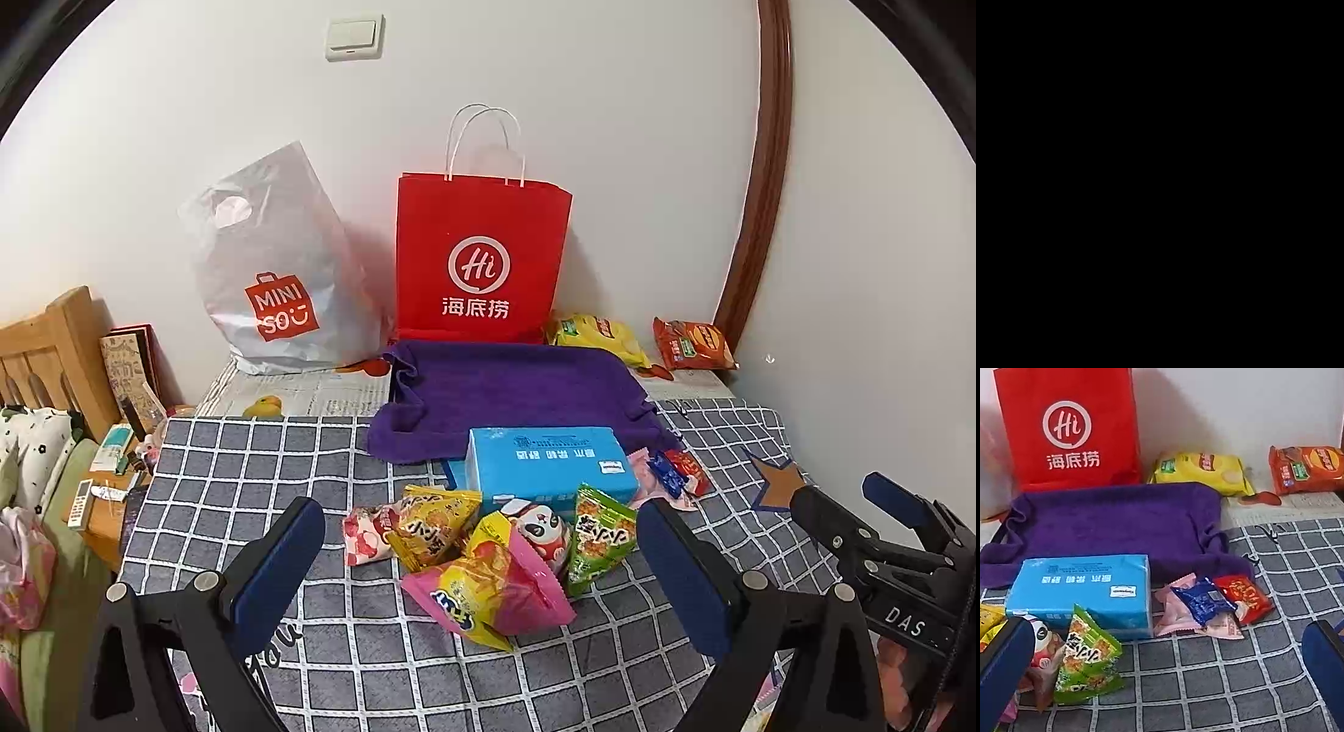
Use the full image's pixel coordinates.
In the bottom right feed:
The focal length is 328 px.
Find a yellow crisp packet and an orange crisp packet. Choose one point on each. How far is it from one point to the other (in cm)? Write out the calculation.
Yellow crisp packet: pixel (1204, 472), depth: about 58.1 cm
Orange crisp packet: pixel (1312, 469), depth: about 58.9 cm
Difference across the image: about 21.6 cm
Depth difference = 58.9 - 58.1 = 0.8 cm
Distance = sqrt(difference across the image^2 + depth difference^2) = sqrt(21.6^2 + 0.8^2) = 21.6 cm
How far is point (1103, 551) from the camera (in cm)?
46.3
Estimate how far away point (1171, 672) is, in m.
0.307
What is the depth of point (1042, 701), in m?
0.264
